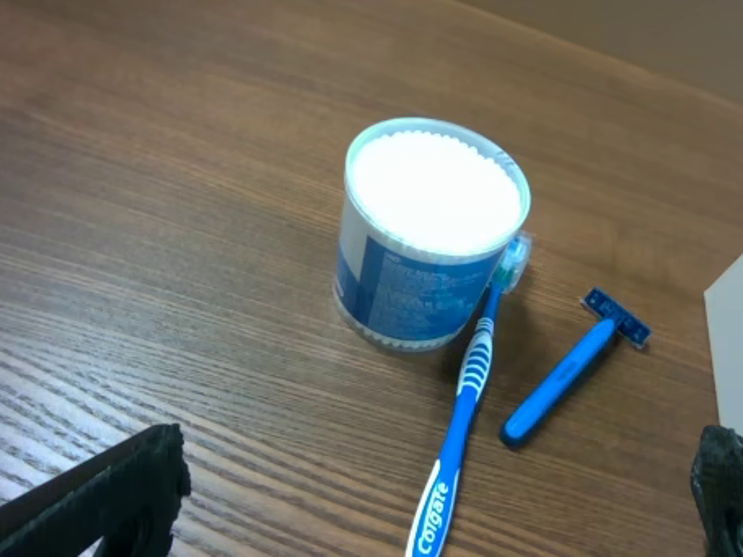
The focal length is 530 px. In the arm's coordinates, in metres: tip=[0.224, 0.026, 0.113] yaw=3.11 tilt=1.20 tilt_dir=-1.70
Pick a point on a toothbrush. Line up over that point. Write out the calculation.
Toothbrush: pixel (432, 518)
Where the gripper would land: below the image
Gap right in the image ~ 0.029 m
Gap up in the image ~ 0.027 m
Image right, in the arm's axes = (cos(yaw), sin(yaw)) = (cos(3.11), sin(3.11)) = (-1.000, 0.032)
Image up, in the arm's axes = (-sin(yaw), cos(yaw)) = (-0.032, -1.000)
Move = gap right * image right + gap up * image up = 0.029 * (-1.000, 0.032) + 0.027 * (-0.032, -1.000) = (-0.030, -0.026) m
Goal = tip + move = (0.224, 0.026) + (-0.030, -0.026) = (0.194, 0.000) m
Distance to move = sqrt((-0.030)**2 + (-0.026)**2) = 0.040 m
Lined up before the move (within 0.02 m)? 0.040 >= 0.02, so no
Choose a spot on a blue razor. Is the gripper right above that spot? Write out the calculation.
Blue razor: pixel (616, 323)
Where the gripper would land: below the image
Gap right in the image ~ 0.132 m
Gap up in the image ~ 0.136 m
Image right, in the arm's axes = (cos(yaw), sin(yaw)) = (cos(3.11), sin(3.11)) = (-1.000, 0.032)
Image up, in the arm's axes = (-sin(yaw), cos(yaw)) = (-0.032, -1.000)
Move = gap right * image right + gap up * image up = 0.132 * (-1.000, 0.032) + 0.136 * (-0.032, -1.000) = (-0.136, -0.132) m
Goal = tip + move = (0.224, 0.026) + (-0.136, -0.132) = (0.088, -0.106) m
Distance to move = sqrt((-0.136)**2 + (-0.132)**2) = 0.190 m
Lined up (within 0.02 m)? 0.190 >= 0.02, so no
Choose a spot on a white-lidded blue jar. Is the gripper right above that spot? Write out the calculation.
White-lidded blue jar: pixel (406, 290)
Where the gripper would land: below the image
Gap right in the image ~ 0.006 m
Gap up in the image ~ 0.105 m
Image right, in the arm's axes = (cos(yaw), sin(yaw)) = (cos(3.11), sin(3.11)) = (-1.000, 0.032)
Image up, in the arm's axes = (-sin(yaw), cos(yaw)) = (-0.032, -1.000)
Move = gap right * image right + gap up * image up = 0.006 * (-1.000, 0.032) + 0.105 * (-0.032, -1.000) = (-0.009, -0.105) m
Goal = tip + move = (0.224, 0.026) + (-0.009, -0.105) = (0.215, -0.079) m
Distance to move = sqrt((-0.009)**2 + (-0.105)**2) = 0.105 m
Lined up (within 0.02 m)? 0.105 >= 0.02, so no
